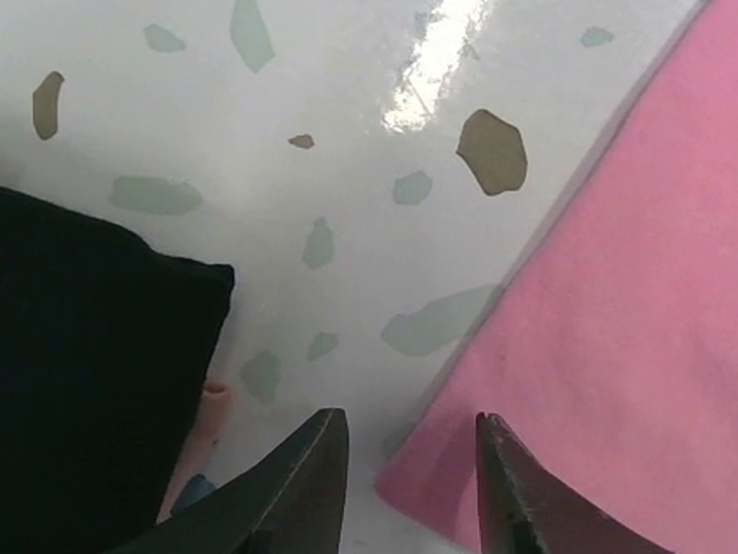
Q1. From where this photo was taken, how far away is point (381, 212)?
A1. 153 mm

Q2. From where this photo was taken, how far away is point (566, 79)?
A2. 147 mm

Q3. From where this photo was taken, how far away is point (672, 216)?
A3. 149 mm

